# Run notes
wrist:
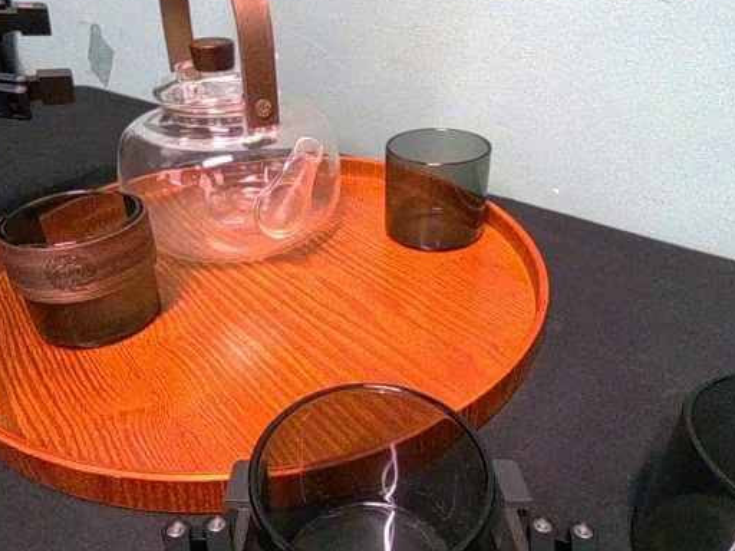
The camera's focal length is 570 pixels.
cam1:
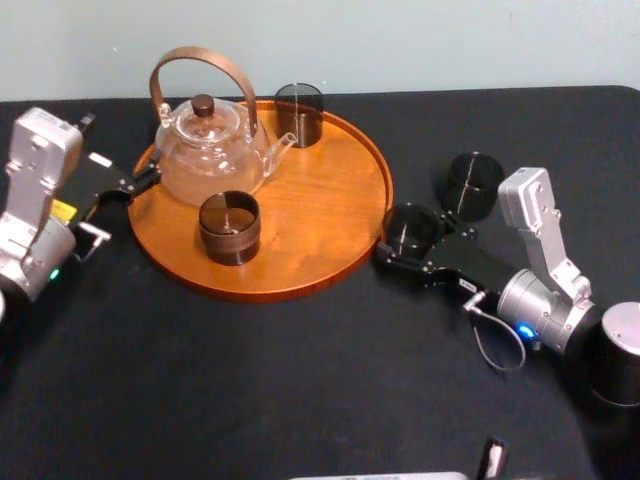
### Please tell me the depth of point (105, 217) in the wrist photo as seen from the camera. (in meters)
about 0.312 metres

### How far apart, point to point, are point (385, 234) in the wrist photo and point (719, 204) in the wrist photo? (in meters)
about 0.213 metres

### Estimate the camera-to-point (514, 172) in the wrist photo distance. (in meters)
about 0.448 metres

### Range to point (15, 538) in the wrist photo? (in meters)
about 0.192 metres

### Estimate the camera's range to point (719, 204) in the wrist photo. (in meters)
about 0.363 metres

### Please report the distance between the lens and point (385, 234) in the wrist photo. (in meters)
about 0.389 metres

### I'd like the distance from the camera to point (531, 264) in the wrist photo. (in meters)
about 0.332 metres

